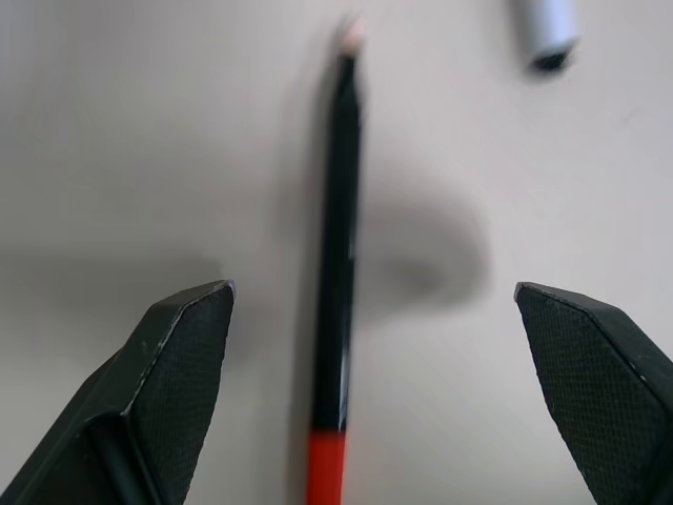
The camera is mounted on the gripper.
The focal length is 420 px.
the thin black pen at 334,253 z distance from camera: 11 cm.
the spot at pixel 308,253 z distance from camera: 12 cm.
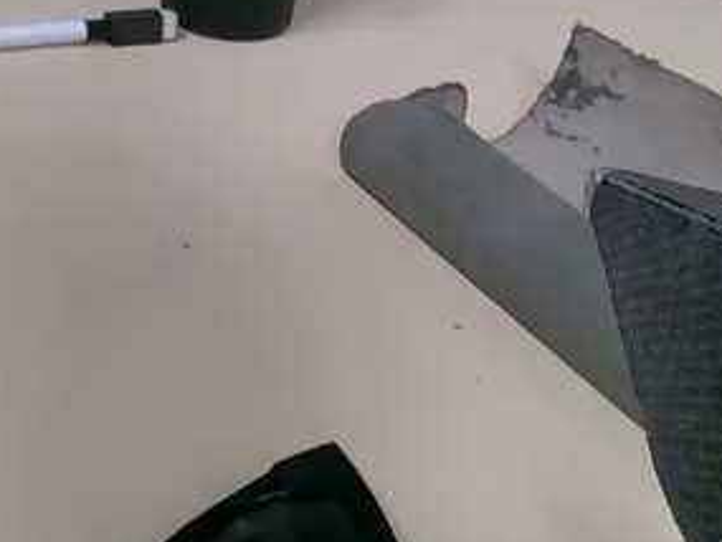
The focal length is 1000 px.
the spot at pixel 558,343 z distance from camera: 29 cm.
the spot at pixel 720,424 z distance from camera: 9 cm.
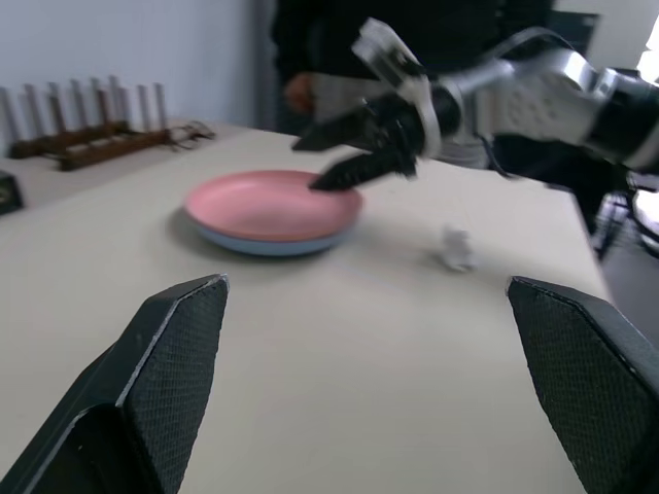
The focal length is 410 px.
the light blue plate at 270,244 z distance from camera: 37 cm.
the spot at pixel 627,163 z distance from camera: 34 cm.
